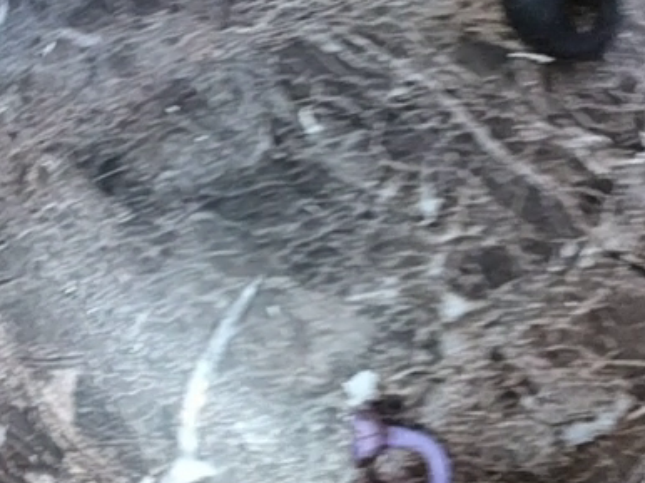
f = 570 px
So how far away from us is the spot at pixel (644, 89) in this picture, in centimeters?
Approximately 10.4 centimeters.

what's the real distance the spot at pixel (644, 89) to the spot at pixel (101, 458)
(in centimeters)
I'd say 15.2 centimeters.

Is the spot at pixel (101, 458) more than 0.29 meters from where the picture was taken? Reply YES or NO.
NO.

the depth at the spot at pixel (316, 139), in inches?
That's 4.8 inches.

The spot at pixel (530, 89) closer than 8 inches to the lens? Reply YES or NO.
YES.

